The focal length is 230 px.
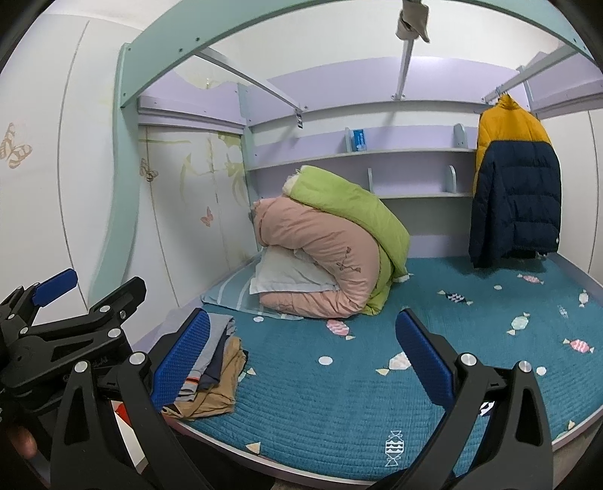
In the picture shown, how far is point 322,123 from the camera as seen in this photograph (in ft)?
3.873

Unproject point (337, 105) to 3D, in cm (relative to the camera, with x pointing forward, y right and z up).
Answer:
(109.1, 19.1, 75.9)

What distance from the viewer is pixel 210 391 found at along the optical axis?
42.8 centimetres

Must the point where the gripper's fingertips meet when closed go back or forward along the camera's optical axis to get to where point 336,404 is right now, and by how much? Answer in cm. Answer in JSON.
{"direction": "forward", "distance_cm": 32.8}

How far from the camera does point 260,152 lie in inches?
52.35

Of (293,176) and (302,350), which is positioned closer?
(302,350)

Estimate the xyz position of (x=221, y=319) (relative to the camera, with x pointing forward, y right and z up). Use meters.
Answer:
(0.570, -0.215, -0.196)

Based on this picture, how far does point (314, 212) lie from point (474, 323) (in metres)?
0.710

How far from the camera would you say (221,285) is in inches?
39.31

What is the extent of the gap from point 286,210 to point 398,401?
71.3cm

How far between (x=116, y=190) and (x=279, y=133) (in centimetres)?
98.2

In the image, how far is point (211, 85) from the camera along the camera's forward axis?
0.937 metres

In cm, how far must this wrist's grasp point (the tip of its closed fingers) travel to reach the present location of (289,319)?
77.1

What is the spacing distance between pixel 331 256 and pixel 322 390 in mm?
439

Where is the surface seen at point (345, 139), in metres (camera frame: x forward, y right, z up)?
(1.143, 0.231, 0.568)

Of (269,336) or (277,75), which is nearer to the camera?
(269,336)

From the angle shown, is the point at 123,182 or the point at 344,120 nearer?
the point at 123,182

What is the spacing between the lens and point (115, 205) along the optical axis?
0.552 m

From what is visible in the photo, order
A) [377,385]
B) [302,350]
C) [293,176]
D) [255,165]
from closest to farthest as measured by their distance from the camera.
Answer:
[377,385] < [302,350] < [293,176] < [255,165]

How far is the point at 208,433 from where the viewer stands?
1.242ft

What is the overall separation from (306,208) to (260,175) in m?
0.649

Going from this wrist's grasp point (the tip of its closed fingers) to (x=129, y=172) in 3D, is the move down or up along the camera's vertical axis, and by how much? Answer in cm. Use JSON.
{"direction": "up", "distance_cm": 27.9}

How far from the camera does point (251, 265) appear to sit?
1163 mm

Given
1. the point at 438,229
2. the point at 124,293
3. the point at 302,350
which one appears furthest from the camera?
the point at 438,229

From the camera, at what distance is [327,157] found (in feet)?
3.613

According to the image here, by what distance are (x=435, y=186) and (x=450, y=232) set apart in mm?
282

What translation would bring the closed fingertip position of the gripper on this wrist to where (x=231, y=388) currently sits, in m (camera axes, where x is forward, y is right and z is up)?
(0.326, -0.166, -0.301)
